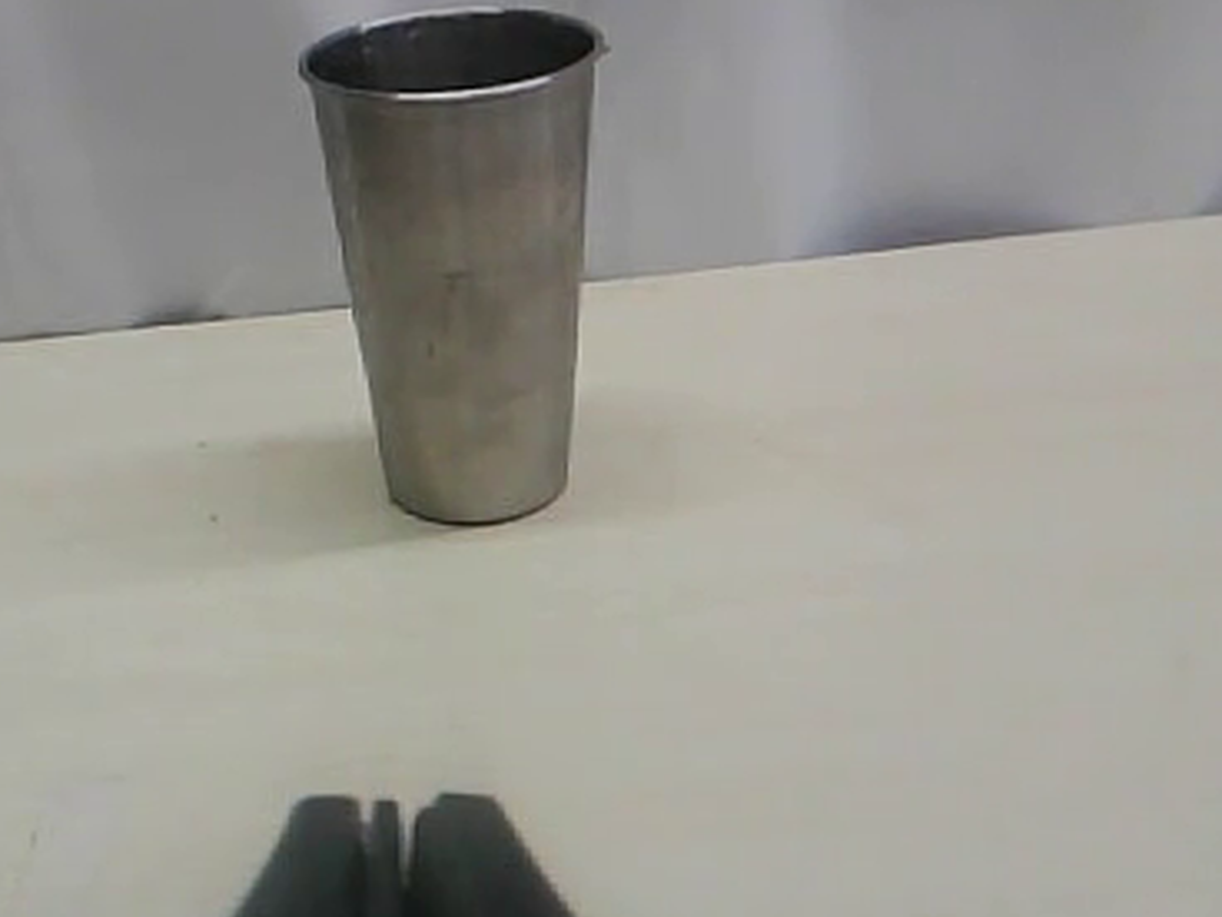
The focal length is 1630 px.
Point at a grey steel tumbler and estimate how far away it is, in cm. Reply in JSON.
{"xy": [449, 114], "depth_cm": 44.0}
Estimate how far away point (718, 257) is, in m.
0.68
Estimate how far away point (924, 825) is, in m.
0.38
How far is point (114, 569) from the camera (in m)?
0.51
